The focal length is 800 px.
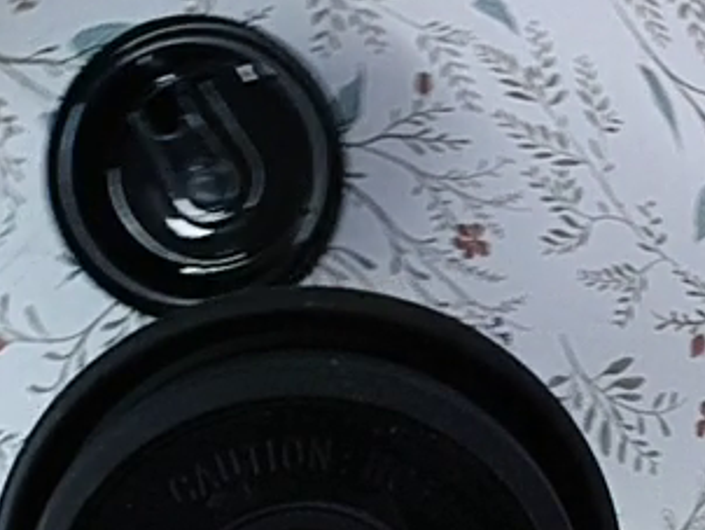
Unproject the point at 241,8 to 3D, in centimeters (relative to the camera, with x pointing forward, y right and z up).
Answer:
(29.7, -4.2, 10.0)

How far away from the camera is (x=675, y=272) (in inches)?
12.21

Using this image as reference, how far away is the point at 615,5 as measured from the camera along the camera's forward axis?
1.069 feet

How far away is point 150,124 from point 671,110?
0.22 meters

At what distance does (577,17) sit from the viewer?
32.1cm

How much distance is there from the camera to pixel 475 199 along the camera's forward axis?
0.30m

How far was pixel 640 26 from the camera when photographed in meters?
0.33

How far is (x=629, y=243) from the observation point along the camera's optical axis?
0.31 metres

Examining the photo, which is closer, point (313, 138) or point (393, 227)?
point (313, 138)

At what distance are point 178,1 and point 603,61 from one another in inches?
6.98

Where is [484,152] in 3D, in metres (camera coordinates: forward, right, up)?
(0.304, 0.051, 0.043)

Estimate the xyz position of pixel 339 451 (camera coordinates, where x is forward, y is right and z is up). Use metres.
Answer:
(0.090, -0.001, -0.022)

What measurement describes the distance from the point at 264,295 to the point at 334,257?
0.19 m

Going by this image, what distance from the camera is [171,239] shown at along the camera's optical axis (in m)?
0.23

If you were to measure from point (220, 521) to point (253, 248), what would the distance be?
0.15 m

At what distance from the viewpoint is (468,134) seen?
0.30m

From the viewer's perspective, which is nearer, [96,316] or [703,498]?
[96,316]

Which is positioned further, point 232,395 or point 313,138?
point 313,138

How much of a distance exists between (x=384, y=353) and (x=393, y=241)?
0.19 metres

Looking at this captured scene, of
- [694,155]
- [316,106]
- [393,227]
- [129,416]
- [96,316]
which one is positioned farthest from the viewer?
[694,155]

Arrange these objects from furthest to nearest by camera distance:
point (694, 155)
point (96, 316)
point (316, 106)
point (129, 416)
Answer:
point (694, 155) → point (96, 316) → point (316, 106) → point (129, 416)

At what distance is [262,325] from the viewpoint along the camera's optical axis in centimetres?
10.0

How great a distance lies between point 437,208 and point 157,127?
0.11 meters
